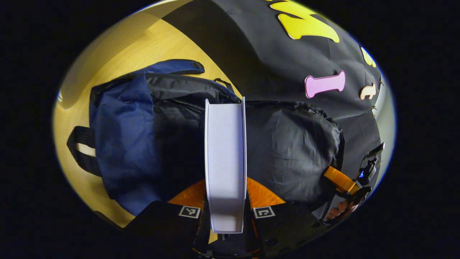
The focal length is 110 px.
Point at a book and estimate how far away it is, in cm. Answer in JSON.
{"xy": [224, 158], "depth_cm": 10.1}
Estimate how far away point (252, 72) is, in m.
0.430
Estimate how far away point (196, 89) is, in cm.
18.1
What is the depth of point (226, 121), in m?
0.109
